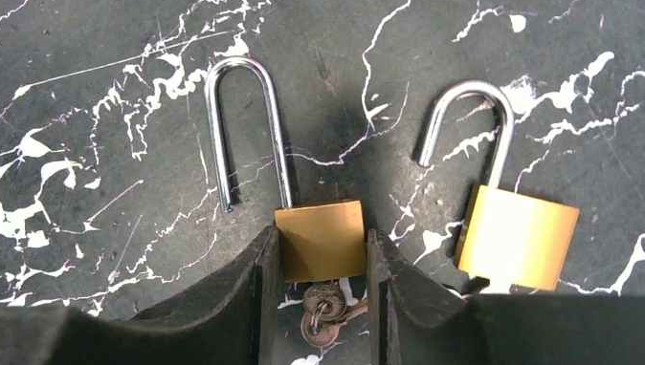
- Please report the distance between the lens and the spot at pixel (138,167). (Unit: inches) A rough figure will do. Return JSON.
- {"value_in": 6}
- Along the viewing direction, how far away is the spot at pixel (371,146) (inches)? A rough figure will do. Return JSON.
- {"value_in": 6}
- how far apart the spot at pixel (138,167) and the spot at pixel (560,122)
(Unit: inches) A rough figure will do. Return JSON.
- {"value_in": 6}
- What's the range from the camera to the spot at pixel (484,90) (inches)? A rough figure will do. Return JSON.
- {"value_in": 5}
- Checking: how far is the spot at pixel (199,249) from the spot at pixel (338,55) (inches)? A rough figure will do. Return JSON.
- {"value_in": 3}
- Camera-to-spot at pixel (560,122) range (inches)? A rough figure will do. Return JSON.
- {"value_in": 6}
